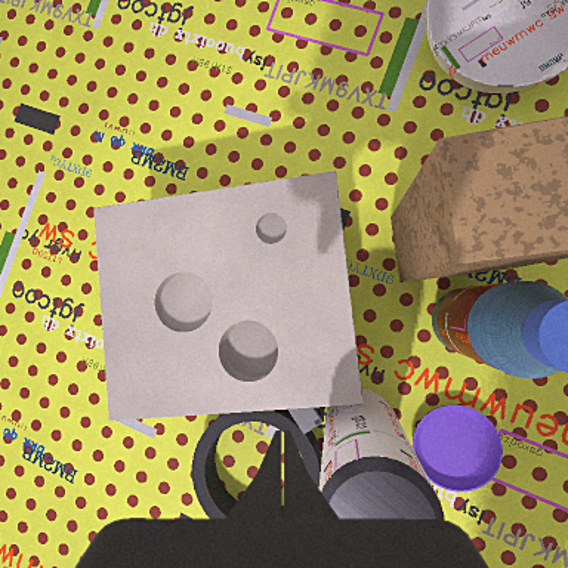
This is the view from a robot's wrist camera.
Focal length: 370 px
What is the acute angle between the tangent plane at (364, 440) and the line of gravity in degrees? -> 0
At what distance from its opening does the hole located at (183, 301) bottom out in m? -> 0.007
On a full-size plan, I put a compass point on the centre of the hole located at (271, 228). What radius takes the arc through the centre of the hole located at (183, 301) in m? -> 0.071
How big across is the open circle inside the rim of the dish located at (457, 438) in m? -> 0.058
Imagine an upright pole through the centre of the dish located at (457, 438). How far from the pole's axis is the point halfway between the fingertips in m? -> 0.117
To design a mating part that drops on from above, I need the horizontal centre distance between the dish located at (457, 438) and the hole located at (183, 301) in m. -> 0.207
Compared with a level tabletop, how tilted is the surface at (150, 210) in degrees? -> 0
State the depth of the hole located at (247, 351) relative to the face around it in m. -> 0.015
